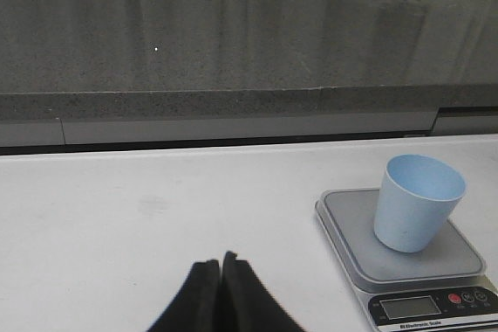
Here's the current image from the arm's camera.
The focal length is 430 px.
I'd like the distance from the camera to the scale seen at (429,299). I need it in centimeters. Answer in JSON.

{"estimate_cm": 42.7}

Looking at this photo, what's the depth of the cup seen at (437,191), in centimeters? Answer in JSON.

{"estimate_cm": 44.1}

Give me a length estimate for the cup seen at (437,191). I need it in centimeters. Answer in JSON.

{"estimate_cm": 10.1}

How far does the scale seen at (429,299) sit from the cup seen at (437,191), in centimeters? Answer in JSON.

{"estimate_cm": 10.8}

